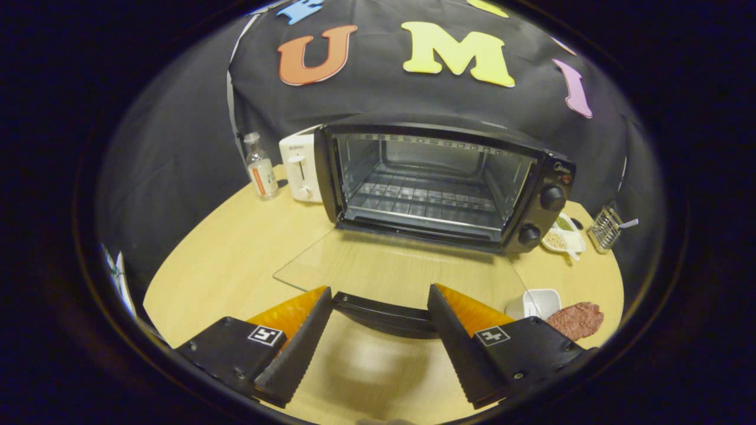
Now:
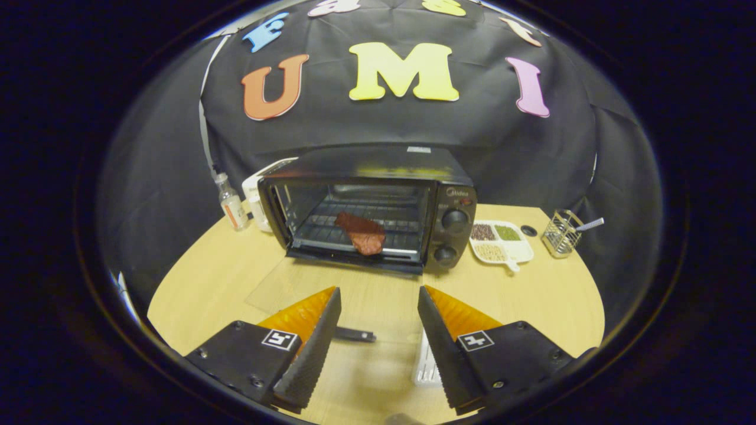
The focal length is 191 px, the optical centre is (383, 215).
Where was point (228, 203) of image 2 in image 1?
[257, 167]
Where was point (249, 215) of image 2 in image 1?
[280, 182]
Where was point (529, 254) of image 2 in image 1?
[582, 245]
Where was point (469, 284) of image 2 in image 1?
[539, 270]
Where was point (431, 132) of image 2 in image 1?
[487, 113]
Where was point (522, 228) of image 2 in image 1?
[571, 220]
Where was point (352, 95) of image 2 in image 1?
[406, 67]
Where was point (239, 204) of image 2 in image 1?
[270, 169]
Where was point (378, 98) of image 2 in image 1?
[435, 73]
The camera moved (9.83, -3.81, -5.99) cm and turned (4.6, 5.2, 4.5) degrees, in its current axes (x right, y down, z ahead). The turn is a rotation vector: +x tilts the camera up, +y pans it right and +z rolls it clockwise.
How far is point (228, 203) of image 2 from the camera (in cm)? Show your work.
In image 1: (257, 167)
Lens distortion: too large to triangulate
Estimated depth ≈ 40.5 cm
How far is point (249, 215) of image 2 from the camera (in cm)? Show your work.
In image 1: (280, 182)
Lens distortion: too large to triangulate
Estimated depth ≈ 54.2 cm
